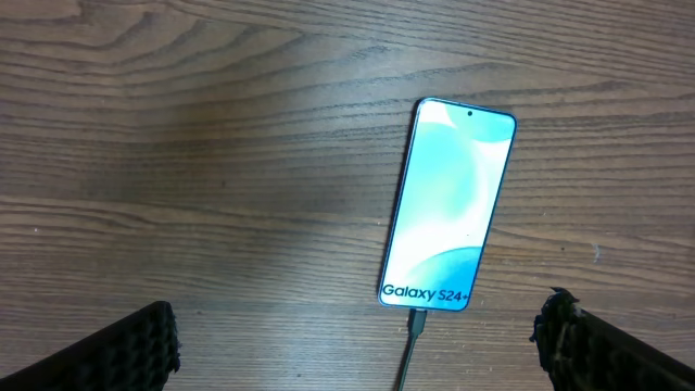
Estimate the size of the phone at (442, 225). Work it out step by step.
Real size ≈ 15.6 cm
Edges: (425, 309), (468, 106)
Size in the image = √((468 - 425)² + (309 - 106)²) = 208 px
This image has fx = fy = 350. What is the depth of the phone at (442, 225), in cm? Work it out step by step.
Depth = focal length · real size / size in the image = 350 · 15.6 / 208 = 26.2 cm
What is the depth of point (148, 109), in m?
0.225
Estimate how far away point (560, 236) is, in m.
0.288
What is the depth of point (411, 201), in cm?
25.5
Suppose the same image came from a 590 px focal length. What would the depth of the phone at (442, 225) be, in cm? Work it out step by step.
Depth = focal length · real size / size in the image = 590 · 15.6 / 208 = 44.2 cm
